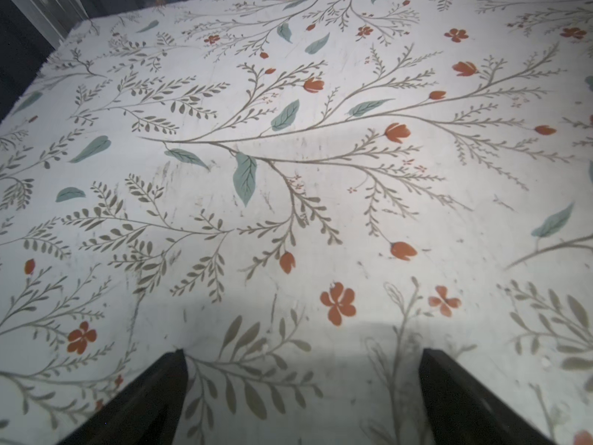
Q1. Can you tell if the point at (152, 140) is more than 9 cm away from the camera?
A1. yep

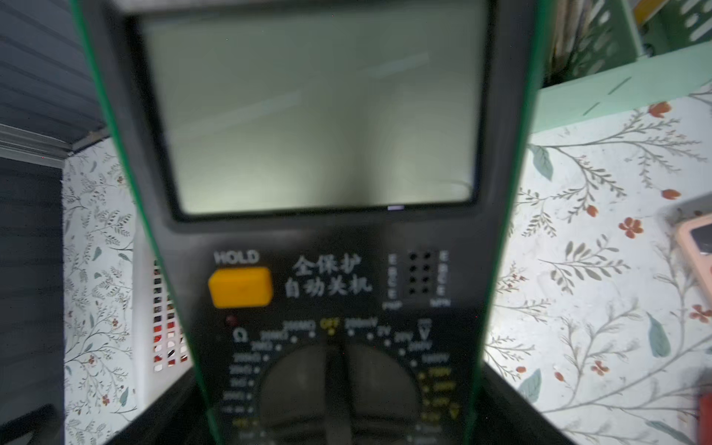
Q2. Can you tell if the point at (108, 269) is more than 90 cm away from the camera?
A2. nope

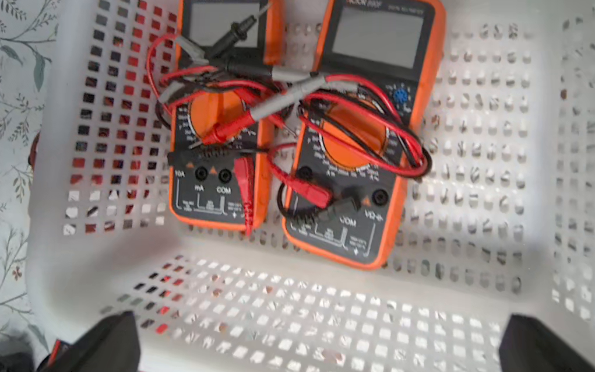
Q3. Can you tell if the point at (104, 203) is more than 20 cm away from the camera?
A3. yep

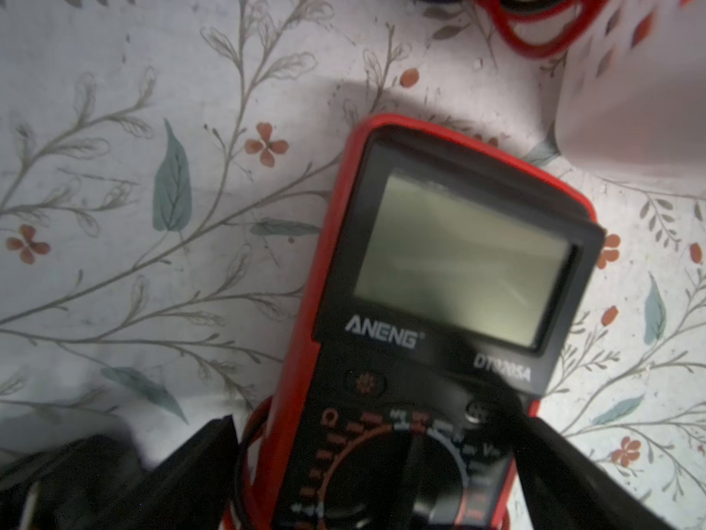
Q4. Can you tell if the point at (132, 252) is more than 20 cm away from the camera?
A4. nope

